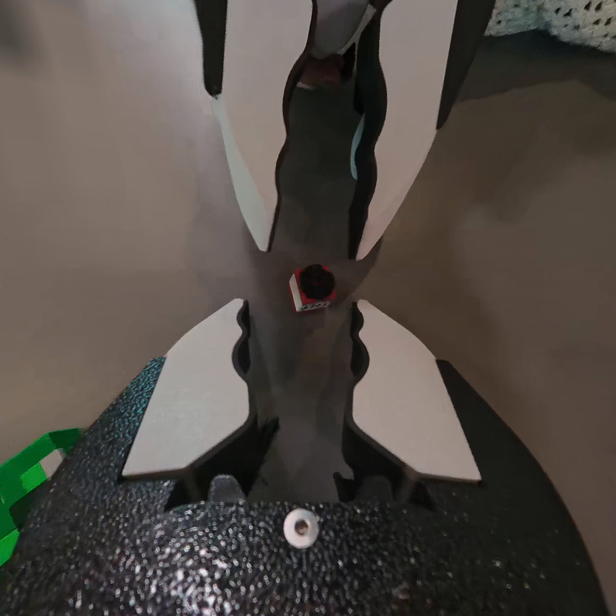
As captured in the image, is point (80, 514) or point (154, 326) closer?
point (80, 514)

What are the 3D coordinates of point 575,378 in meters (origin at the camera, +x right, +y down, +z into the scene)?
(0.126, 0.034, 0.141)

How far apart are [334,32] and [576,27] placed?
0.15m

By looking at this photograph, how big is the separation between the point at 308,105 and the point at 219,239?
10.3 cm

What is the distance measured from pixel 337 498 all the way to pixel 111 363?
12.2 cm

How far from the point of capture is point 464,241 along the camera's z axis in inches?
6.39

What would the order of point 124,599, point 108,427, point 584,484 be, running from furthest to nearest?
point 584,484 > point 108,427 > point 124,599

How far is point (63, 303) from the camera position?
0.15 meters

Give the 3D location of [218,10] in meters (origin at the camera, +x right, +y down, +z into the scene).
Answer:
(-0.028, -0.091, 0.095)

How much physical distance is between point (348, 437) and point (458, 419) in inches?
1.09

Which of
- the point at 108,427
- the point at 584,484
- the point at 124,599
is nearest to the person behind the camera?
the point at 124,599

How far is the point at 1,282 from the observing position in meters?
0.15

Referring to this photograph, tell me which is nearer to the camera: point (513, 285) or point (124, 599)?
point (124, 599)

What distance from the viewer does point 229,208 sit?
0.17 meters

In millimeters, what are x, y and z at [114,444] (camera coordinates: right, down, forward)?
(-44, 31, 63)

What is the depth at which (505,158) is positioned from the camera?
0.18 m

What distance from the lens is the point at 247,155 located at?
0.11 m

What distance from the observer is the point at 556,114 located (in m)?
0.19

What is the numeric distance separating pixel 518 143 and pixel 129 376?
0.815 feet

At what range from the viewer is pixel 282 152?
0.11 meters

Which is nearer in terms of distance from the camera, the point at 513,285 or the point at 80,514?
the point at 80,514

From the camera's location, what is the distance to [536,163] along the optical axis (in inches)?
7.00

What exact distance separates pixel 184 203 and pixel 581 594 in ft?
0.64
